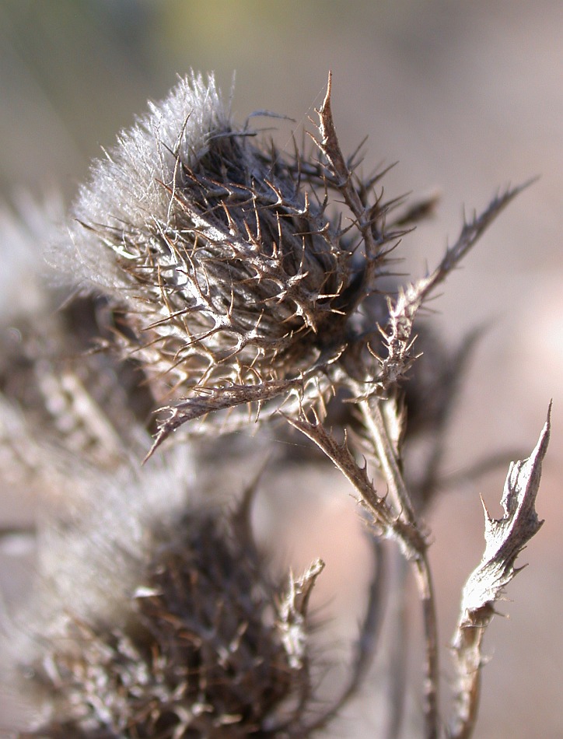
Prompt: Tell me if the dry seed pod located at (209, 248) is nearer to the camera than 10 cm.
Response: yes

